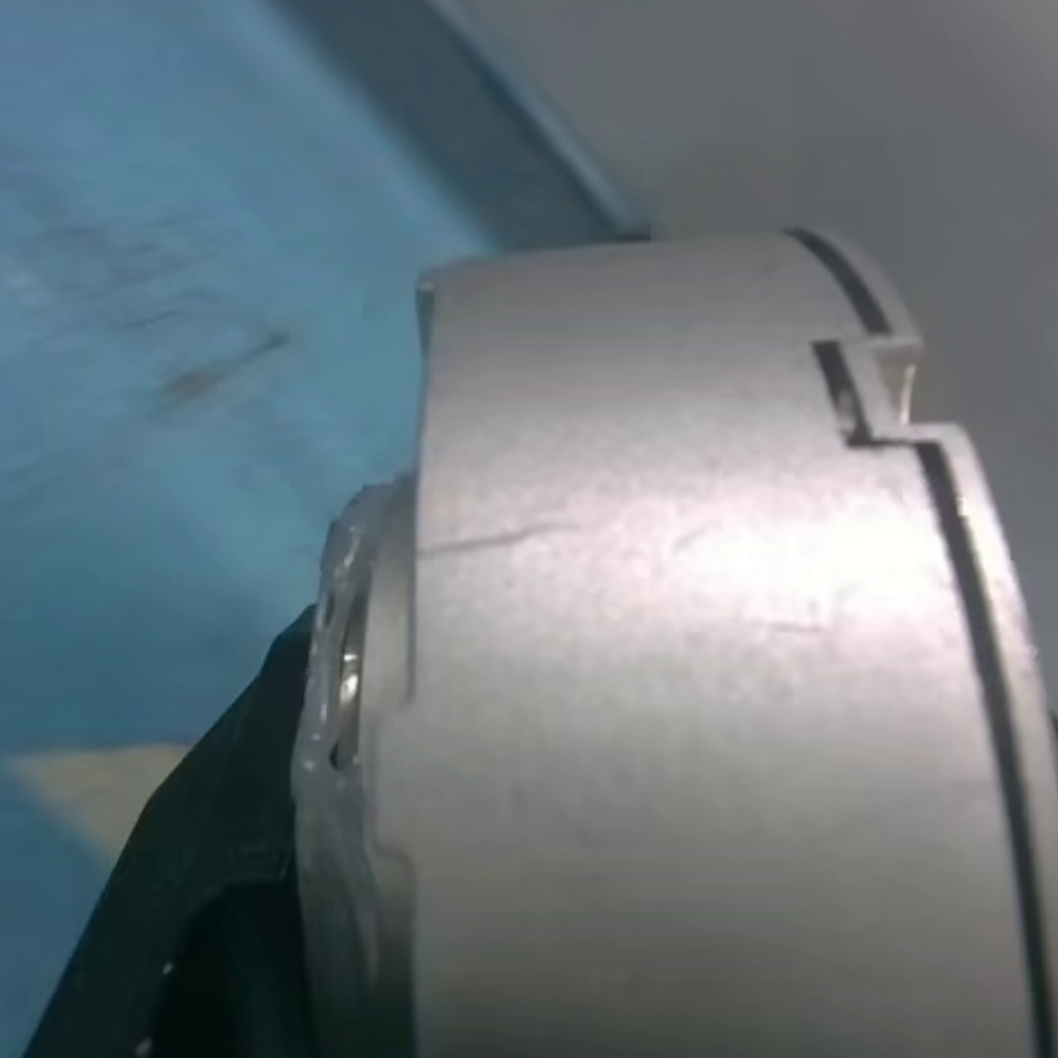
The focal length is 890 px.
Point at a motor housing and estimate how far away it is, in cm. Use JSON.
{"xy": [689, 705], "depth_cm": 5.6}
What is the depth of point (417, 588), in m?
0.060
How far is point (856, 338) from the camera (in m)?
0.068
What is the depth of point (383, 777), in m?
0.057
